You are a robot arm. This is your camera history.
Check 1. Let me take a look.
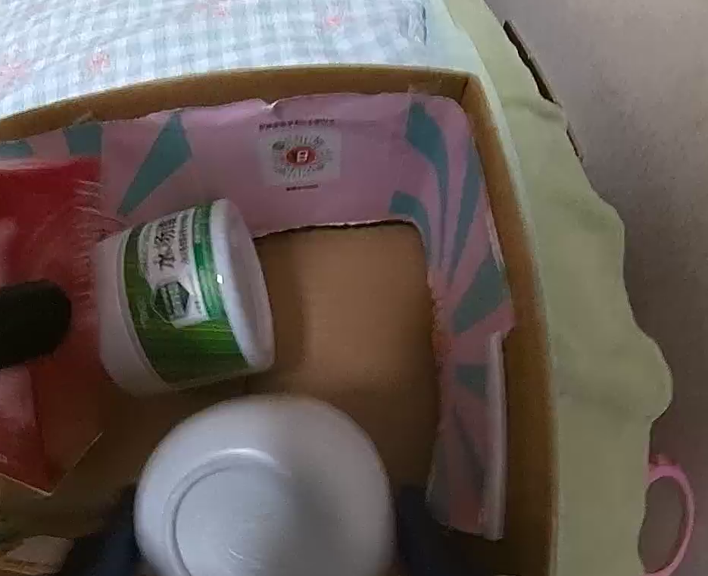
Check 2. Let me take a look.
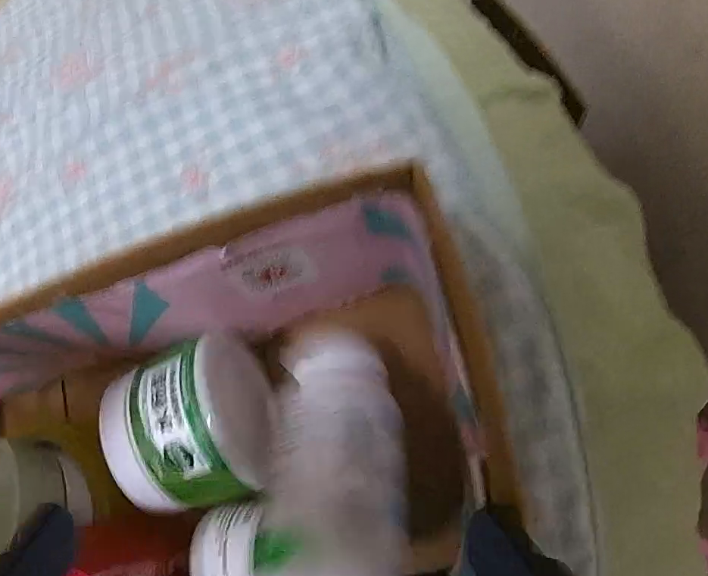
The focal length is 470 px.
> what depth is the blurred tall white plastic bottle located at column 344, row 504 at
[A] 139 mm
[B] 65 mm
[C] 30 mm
[A]
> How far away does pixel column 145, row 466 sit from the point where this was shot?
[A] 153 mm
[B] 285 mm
[A]
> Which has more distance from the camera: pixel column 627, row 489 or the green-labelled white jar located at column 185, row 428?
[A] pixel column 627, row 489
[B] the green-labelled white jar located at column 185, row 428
[A]
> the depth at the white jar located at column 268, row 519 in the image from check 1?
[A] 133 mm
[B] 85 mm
[B]
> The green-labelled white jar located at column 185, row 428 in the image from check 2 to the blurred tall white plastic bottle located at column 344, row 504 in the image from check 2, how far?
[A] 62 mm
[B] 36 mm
[A]
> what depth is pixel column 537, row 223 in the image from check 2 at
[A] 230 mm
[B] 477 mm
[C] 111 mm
[A]
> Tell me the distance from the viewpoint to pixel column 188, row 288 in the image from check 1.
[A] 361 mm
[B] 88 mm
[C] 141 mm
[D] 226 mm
[C]
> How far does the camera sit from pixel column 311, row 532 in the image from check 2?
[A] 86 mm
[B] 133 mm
[B]
